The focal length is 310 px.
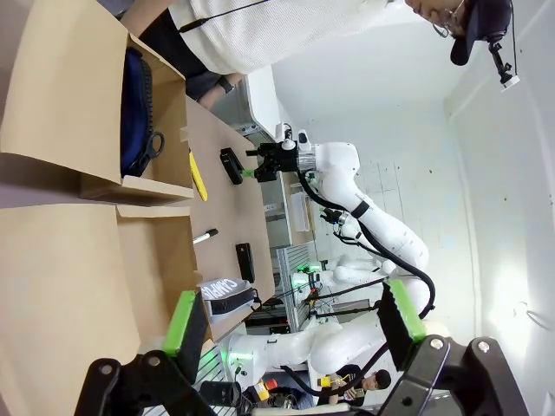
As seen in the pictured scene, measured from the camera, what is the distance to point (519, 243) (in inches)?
77.71

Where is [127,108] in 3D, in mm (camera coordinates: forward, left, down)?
(392, 212, -146)

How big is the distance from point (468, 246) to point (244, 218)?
286.3 centimetres

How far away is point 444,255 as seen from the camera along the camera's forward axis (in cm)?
298.3

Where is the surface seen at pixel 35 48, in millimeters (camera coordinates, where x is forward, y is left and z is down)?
(208, 235, -160)

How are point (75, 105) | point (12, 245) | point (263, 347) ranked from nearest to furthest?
point (12, 245) < point (75, 105) < point (263, 347)

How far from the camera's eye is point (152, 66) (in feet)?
1.597

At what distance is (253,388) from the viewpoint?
3.393 ft

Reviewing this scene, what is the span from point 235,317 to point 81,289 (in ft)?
1.959

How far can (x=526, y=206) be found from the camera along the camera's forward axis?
6.046ft

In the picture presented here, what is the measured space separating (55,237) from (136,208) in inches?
5.48

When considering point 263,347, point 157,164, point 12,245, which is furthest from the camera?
point 263,347

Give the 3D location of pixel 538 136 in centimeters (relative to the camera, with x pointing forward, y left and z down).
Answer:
(157.6, -178.9, -52.3)

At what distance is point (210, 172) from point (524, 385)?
2826mm

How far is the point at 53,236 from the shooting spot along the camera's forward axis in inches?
9.59

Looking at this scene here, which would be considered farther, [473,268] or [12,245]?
[473,268]

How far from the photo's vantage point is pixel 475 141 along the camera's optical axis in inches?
100.80

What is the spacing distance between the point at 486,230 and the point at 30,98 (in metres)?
3.252

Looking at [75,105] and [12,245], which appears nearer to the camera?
[12,245]

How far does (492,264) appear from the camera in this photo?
2449mm

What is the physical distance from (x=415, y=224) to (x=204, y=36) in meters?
2.998

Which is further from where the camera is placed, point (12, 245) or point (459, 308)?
point (459, 308)

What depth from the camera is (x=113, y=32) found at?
341 mm
